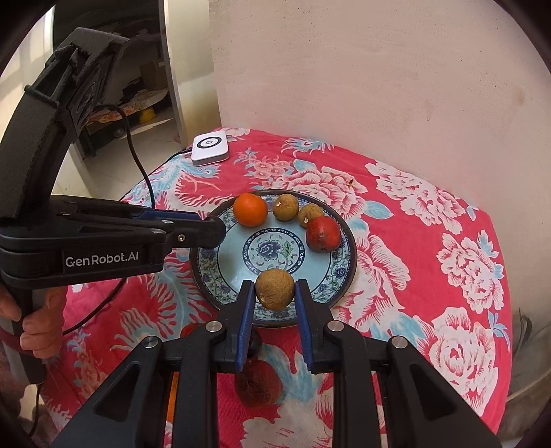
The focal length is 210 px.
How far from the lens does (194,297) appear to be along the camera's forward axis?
0.544ft

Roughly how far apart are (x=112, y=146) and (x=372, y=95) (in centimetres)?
266.1

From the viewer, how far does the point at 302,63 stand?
245mm

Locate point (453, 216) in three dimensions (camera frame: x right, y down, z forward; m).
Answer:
(0.258, -0.023, 0.229)

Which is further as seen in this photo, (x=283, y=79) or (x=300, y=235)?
(x=283, y=79)

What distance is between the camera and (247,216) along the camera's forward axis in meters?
0.198

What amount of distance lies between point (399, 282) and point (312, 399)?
0.418 feet

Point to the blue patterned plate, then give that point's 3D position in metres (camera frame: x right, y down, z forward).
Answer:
(344, 275), at (0.057, 0.036, 0.167)

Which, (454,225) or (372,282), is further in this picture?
(454,225)

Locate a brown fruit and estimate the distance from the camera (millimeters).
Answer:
(274, 288), 116 millimeters

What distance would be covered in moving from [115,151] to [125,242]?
245.4 cm

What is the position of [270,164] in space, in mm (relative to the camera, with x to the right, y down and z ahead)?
(-8, -97, 294)

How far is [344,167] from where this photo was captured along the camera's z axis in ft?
0.943

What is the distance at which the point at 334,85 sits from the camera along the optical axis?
0.252 meters

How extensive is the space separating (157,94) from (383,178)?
296.9 cm

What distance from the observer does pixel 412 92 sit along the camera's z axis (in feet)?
0.661

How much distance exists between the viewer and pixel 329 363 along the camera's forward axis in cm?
6.4

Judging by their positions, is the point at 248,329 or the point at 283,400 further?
the point at 283,400

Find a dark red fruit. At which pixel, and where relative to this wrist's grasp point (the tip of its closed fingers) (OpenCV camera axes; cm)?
[256,383], offset (-1.2, 5.2, -2.7)

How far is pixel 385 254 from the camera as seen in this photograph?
193 mm
